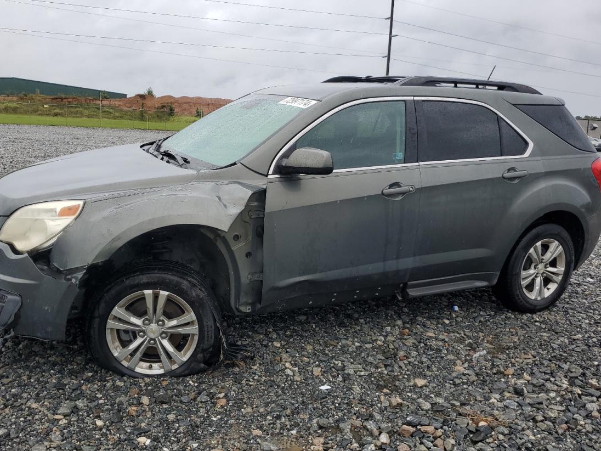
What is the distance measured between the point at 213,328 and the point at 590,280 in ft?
14.9

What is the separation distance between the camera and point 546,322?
4.82m

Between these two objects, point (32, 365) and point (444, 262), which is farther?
point (444, 262)

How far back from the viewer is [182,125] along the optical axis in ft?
149

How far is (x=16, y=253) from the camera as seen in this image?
10.2 feet

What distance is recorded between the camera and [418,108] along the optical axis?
13.8ft

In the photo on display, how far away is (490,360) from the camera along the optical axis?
4082mm

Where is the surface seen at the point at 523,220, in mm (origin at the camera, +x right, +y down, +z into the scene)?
(1770, -37, 4523)

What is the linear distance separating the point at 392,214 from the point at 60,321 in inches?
88.3

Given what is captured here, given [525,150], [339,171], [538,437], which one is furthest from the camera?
[525,150]

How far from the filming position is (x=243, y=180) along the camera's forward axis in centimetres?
351

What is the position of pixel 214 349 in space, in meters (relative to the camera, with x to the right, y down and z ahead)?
(-0.55, 0.79, 3.54)

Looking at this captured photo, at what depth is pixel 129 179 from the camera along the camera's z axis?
11.0 feet

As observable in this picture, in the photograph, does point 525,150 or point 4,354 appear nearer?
point 4,354

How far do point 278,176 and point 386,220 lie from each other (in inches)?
34.0

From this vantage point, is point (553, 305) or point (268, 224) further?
point (553, 305)

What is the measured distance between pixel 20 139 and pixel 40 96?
51979 mm

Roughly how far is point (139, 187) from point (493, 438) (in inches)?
96.8

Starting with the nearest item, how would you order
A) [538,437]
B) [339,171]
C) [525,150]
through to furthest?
[538,437] < [339,171] < [525,150]

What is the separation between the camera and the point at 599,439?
125 inches

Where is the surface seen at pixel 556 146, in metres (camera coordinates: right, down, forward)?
(2.12, -0.66, 4.74)

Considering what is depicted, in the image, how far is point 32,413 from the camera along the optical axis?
304 centimetres

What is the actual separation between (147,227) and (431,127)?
225 cm
